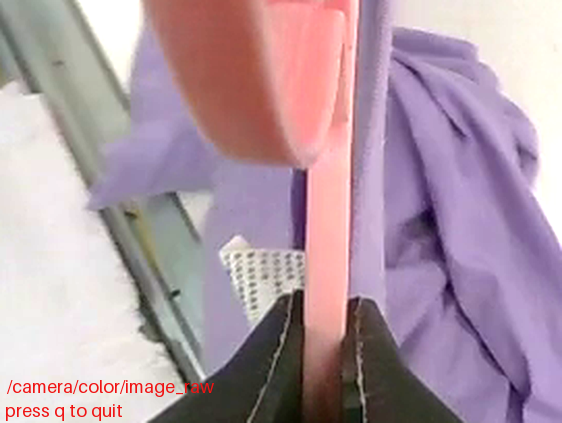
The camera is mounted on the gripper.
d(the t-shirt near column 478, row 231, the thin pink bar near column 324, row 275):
259 mm
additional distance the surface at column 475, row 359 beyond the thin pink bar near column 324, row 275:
244 mm
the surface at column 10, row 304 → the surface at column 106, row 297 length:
56 mm
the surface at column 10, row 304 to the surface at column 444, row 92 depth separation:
75 mm
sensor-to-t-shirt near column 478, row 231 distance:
375 mm
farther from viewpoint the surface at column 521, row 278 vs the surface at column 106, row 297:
The surface at column 106, row 297
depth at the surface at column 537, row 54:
410 mm
